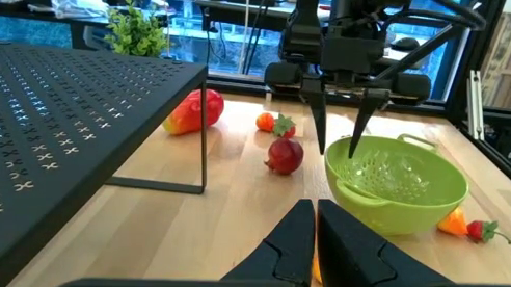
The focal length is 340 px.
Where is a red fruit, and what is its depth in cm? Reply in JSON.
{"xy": [286, 152], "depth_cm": 44.9}
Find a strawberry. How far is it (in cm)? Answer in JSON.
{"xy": [284, 126], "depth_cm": 56.2}
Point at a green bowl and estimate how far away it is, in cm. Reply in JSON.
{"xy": [397, 184], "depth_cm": 39.9}
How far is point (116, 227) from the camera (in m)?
0.34
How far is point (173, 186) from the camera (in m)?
0.41
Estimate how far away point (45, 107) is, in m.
0.21
